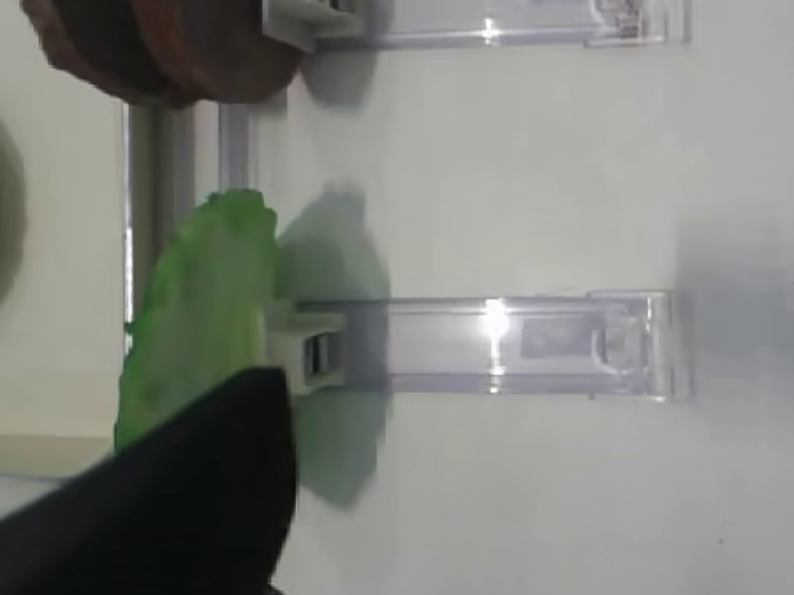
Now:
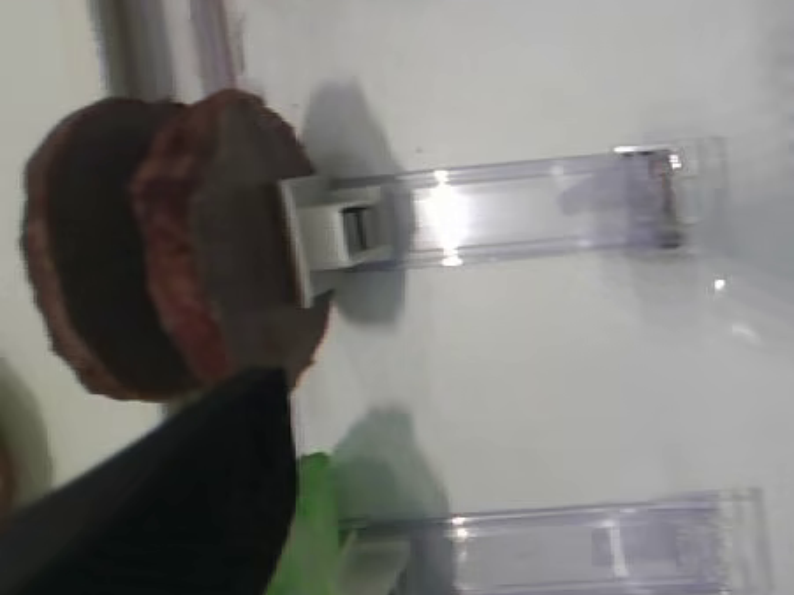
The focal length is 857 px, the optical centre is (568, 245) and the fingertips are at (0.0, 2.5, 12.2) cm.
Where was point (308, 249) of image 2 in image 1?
out of view
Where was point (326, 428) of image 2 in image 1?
[283, 204]
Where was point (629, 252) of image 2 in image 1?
[590, 45]
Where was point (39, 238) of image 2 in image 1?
out of view
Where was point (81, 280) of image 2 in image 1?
out of view
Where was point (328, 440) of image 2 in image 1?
[282, 212]
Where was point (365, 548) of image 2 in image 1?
[302, 317]
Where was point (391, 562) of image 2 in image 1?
[324, 324]
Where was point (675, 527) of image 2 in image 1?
[605, 320]
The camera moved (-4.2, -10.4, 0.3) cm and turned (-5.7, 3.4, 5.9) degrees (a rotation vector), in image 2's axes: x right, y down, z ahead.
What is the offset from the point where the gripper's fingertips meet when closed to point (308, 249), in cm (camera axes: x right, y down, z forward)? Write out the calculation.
Same point in image 1: out of view, so can't triangulate
Depth ≈ 26.2 cm
Right of the camera = (x - centre x) · depth / focal length = (308 - 568) · 26.2 / 857 = -7.9 cm
Down from the camera = (y - centre y) · depth / focal length = (249 - 245) · 26.2 / 857 = 0.1 cm
From the fingertips = (right, down, depth) - fingertips = (-7.9, 0.1, 26.2) - (0.0, 2.5, 12.2) = (-7.9, -2.4, 14.0) cm
Between the fingers? no
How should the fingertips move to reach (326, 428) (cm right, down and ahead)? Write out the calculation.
Same point in image 1: (283, 204)
Lens distortion: small
Without the rotation = (283, 204) rotated by (5.7, -3.4, -5.9) degrees = (215, 149)
Shift in y = 149 - 428 = -279 px
Pixels from centre = 149 - 245 = -96 px
Depth = (focal length · move down - pixels from centre · move ahead) / shift = (857 · (-10.4) - (-96) · 0.3) / (-279) = (-8912.8 - (-28.8)) / (-279) = -8884 / (-279) = 31.8 cm
Right of the camera = (x - centre x) · depth / focal length = (326 - 568) · 31.8 / 857 = -9.0 cm
Down from the camera = (y - centre y) · depth / focal length = (428 - 245) · 31.8 / 857 = 6.8 cm
From the fingertips = (right, down, depth) - fingertips = (-9.0, 6.8, 31.8) - (0.0, 2.5, 12.2) = (-9.0, 4.3, 19.6) cm
Between the fingers? no
